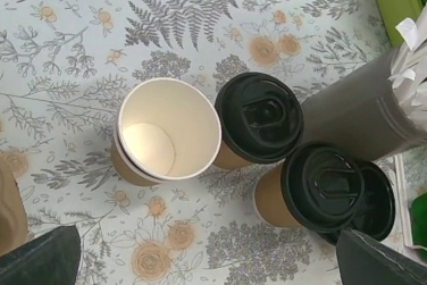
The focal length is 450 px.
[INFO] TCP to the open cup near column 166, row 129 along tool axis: 9.8 in.
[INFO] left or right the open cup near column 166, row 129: Left.
